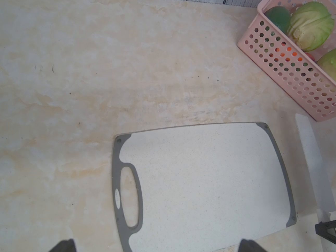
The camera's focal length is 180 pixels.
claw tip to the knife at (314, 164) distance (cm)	39
